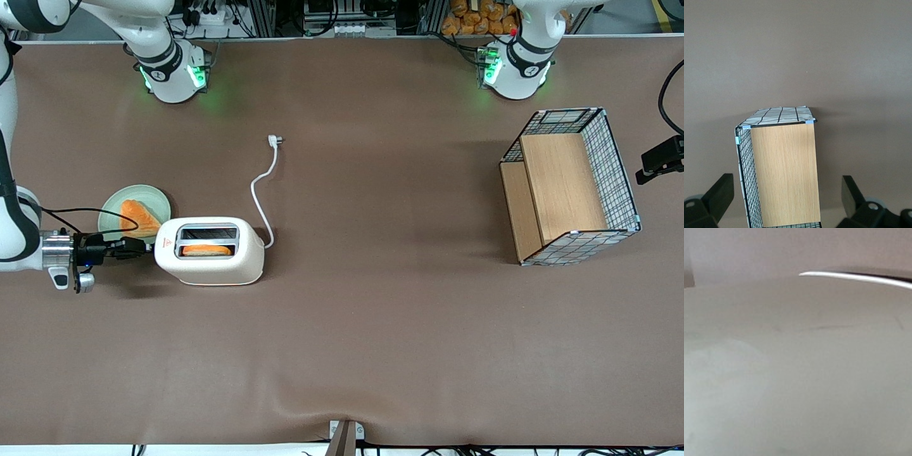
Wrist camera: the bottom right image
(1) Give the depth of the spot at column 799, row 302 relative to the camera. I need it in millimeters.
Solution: 212
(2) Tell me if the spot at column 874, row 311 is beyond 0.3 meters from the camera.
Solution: No
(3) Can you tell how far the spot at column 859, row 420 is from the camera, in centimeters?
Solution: 15.7
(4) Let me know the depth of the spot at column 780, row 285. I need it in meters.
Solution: 0.269
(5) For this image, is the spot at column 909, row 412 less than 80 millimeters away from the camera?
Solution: No
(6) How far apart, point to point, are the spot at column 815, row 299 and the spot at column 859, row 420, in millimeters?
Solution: 76
